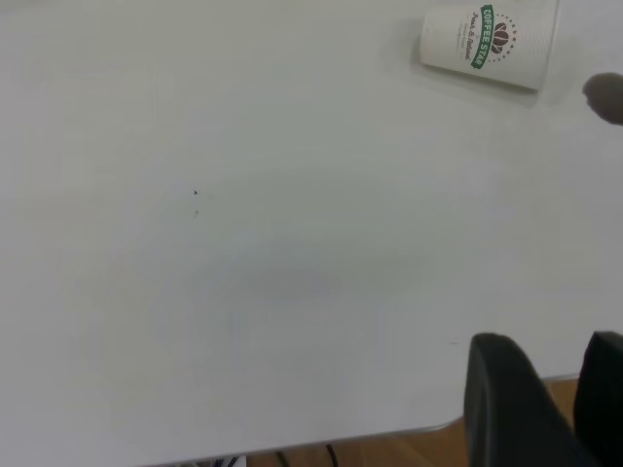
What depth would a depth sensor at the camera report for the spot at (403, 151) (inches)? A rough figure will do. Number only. 22
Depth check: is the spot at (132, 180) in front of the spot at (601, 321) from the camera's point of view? no
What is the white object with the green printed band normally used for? Holding drinks such as coffee
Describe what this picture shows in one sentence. A white paper cup with a green Coffee Star logo lies on its side on a pale tabletop, with dark gripper parts visible at the lower right.
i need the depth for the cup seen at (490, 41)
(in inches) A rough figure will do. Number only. 22
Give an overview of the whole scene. The view looks down on a mostly bare, pale tabletop with a couple of tiny dark specks on it. A white Coffee Star cup lies on its side near the top right, with a dark rounded object partly in view at the right edge. Black gripper fingers reach in at the lower right, and a brown surface shows beyond the table's edge at the bottom.
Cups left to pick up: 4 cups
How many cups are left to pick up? 4 cups
